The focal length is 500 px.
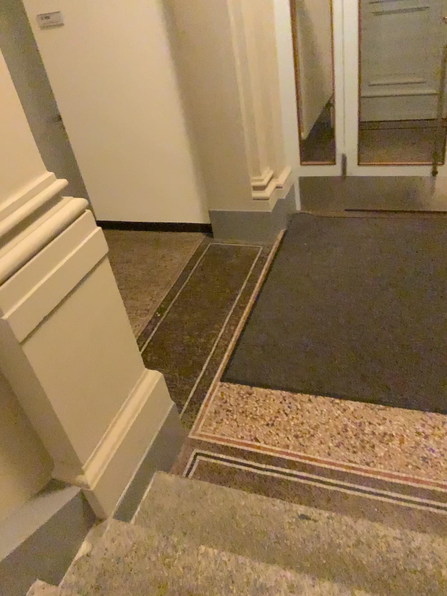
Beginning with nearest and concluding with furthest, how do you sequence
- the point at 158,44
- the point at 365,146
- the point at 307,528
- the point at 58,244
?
the point at 58,244 → the point at 307,528 → the point at 158,44 → the point at 365,146

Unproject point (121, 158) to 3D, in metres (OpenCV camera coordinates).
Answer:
(-0.85, -1.12, 4.15)

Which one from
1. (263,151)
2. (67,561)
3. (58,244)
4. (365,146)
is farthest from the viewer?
(365,146)

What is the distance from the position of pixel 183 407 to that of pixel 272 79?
95.7 inches

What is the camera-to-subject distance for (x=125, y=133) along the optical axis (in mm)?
3986

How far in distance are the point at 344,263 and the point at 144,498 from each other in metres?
2.22

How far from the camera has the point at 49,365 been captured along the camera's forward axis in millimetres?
1623

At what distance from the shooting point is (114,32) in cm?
352

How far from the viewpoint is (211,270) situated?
3844mm

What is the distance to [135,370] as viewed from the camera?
2182 mm

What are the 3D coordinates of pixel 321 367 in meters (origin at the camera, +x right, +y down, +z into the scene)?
(0.56, 0.43, 2.81)

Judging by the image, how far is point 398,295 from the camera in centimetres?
321

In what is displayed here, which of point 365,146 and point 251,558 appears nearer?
point 251,558

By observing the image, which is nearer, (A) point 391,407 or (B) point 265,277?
(A) point 391,407

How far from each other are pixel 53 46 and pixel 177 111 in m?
1.06

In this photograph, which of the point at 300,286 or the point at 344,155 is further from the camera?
the point at 344,155

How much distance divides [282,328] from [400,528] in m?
1.44

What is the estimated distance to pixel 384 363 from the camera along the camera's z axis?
2764mm

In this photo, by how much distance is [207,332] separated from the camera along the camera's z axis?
3.23 m

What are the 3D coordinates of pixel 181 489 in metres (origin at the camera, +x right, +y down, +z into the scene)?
(-0.18, 0.88, 2.20)

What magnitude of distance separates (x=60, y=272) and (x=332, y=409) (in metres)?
1.61

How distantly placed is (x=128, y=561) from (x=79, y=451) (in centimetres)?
43

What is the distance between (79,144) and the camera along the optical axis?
4.24 metres
